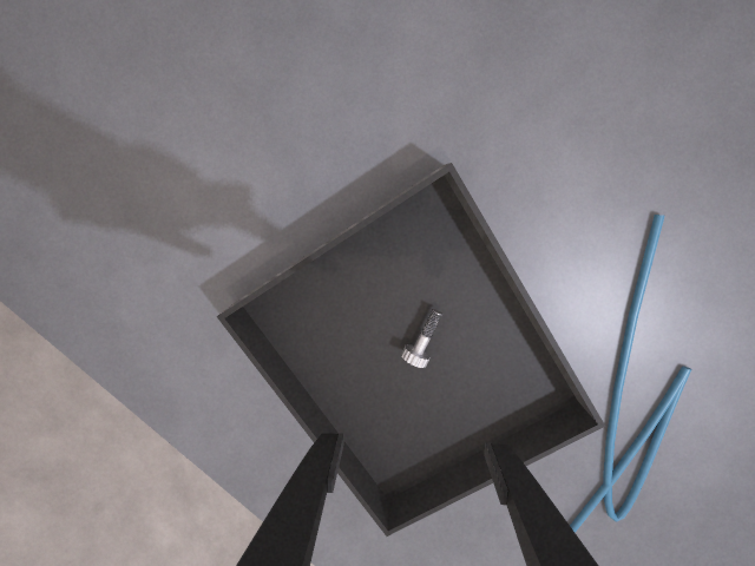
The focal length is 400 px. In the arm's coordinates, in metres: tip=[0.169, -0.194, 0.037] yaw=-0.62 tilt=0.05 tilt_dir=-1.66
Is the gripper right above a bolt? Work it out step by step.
Bolt: at (418, 349)
Going straight down, the gripper lands at: (402, 323)
Error right in the image ~ 0.011 m
Error up in the image ~ -0.013 m
Image right, in the arm's axes = (cos(yaw), sin(yaw)) = (cos(-0.62), sin(-0.62)) = (0.814, -0.581)
Image up, in the arm's axes = (-sin(yaw), cos(yaw)) = (0.581, 0.814)
Move = error right * image right + error up * image up = 0.011 * (0.814, -0.581) + (-0.013) * (0.581, 0.814) = (0.001, -0.017) m
Goal = tip + move = (0.169, -0.194) + (0.001, -0.017) = (0.170, -0.211) m
Length of the move = sqrt(0.001**2 + (-0.017)**2) = 0.017 m
Lined up (within 0.02 m)? 0.017 < 0.02, so yes
